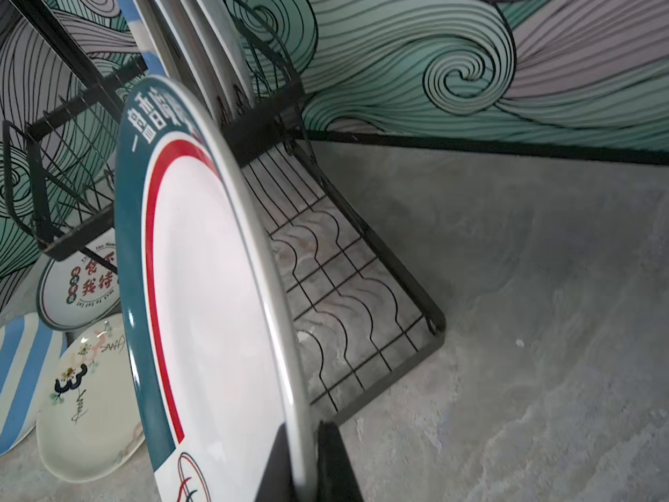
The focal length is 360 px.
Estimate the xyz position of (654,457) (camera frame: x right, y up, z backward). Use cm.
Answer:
(28.2, -17.1, -35.2)

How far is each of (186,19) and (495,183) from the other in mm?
424

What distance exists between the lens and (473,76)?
0.500 m

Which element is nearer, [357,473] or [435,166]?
[357,473]

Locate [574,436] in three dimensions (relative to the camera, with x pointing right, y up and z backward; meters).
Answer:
(0.225, -0.163, -0.369)

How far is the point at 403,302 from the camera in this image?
0.445 meters

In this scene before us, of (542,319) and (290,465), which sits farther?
(542,319)

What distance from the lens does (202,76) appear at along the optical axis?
0.277 m

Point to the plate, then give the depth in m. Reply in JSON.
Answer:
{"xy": [211, 309], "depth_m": 0.158}

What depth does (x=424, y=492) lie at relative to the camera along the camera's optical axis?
0.371 m

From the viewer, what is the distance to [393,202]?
0.532m

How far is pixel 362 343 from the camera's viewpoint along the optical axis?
438 mm

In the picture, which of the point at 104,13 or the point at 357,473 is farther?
the point at 104,13

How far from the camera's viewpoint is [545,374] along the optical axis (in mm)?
397

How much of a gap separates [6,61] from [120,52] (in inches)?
7.33

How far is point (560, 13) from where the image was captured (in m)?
0.411

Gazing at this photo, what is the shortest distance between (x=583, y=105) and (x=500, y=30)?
0.489ft

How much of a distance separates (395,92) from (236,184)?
0.533m
